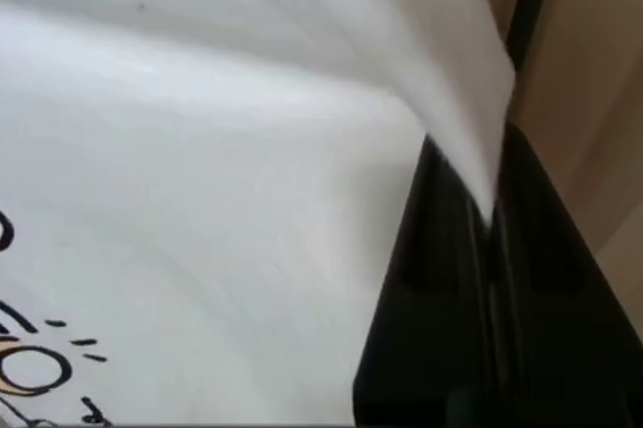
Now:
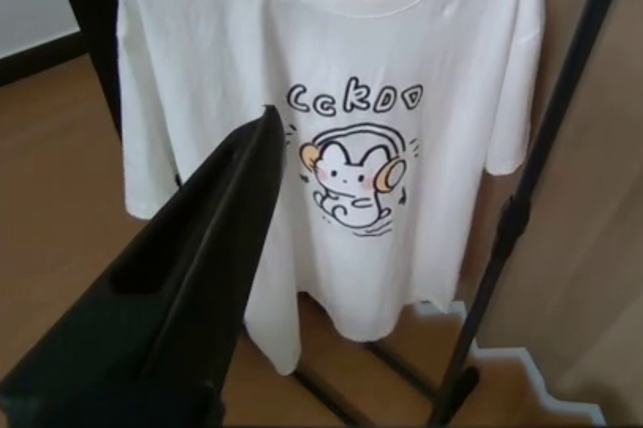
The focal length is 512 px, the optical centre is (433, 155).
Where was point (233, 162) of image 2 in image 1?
on the gripper
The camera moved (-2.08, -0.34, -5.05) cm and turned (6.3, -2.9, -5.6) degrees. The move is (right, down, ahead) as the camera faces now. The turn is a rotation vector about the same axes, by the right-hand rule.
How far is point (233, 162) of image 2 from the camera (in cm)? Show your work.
Match in image 1: it moves with the camera, so can't triangulate
Depth by eye ≈ 11.9 cm
